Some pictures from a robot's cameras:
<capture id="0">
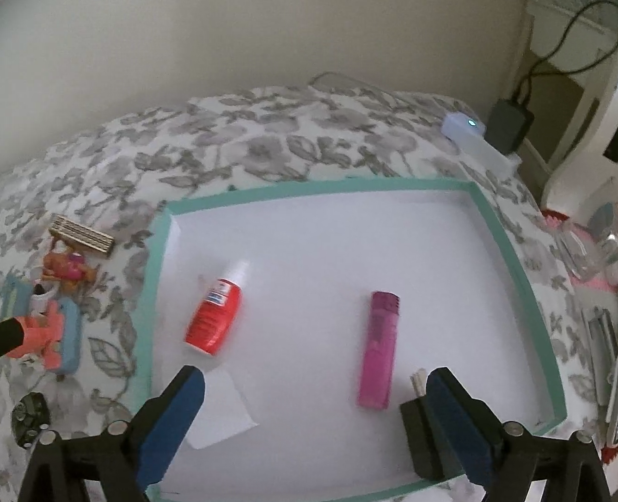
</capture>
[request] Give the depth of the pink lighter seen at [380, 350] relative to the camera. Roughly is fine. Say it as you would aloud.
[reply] Seventeen centimetres.
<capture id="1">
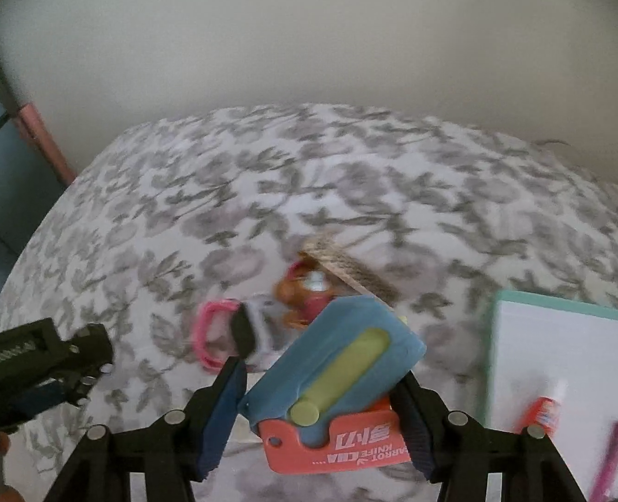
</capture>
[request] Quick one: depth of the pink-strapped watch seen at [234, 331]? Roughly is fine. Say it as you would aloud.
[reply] Nineteen centimetres.
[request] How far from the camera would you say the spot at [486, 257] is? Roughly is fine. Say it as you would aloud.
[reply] Twenty-two centimetres.
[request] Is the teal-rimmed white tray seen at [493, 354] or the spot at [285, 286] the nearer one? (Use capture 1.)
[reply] The teal-rimmed white tray seen at [493, 354].
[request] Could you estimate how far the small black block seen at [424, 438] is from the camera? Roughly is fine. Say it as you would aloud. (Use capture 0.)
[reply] Twelve centimetres.
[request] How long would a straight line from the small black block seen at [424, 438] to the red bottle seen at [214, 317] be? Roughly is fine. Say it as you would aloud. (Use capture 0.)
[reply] Fifteen centimetres.
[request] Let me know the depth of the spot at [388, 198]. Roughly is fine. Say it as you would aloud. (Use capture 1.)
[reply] Twenty-eight centimetres.
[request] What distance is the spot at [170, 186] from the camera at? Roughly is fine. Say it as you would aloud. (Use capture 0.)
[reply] Twenty-eight centimetres.
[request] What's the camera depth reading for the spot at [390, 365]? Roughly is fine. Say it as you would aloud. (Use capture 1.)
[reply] Nine centimetres.
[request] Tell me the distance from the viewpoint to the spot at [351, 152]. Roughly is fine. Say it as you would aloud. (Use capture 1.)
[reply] Thirty-four centimetres.
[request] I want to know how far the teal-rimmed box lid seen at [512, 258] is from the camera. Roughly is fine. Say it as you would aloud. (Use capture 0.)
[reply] Twenty centimetres.
